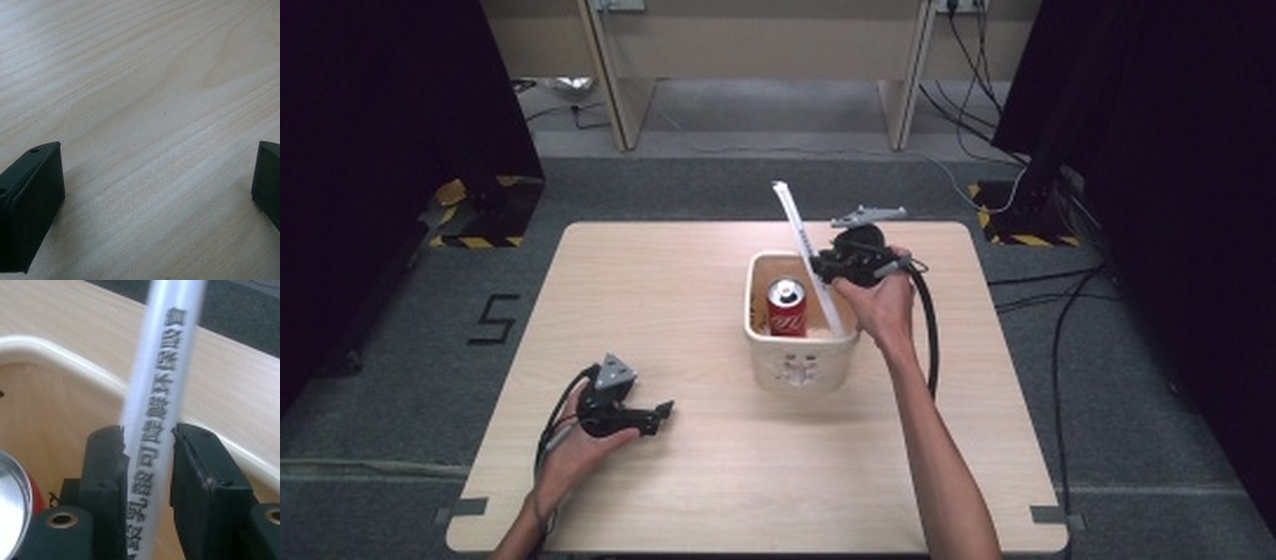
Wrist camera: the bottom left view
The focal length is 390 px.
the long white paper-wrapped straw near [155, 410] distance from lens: 4 inches.
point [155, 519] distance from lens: 4 inches.
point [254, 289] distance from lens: 61 inches.
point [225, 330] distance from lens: 55 inches.
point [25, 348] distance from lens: 6 inches.
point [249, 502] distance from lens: 3 inches.
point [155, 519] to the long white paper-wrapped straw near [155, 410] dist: 1 inch.
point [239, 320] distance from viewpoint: 57 inches.
